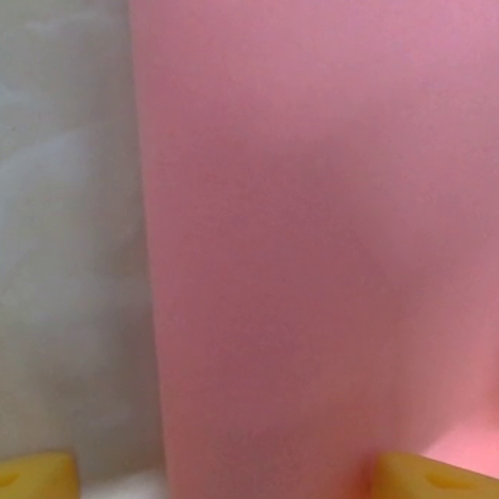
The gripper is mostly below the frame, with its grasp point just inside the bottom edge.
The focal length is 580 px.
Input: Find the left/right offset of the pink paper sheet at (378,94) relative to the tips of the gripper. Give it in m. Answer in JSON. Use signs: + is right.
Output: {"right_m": 0.022}
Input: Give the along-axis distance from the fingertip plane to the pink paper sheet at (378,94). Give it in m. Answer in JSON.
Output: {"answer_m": 0.017}
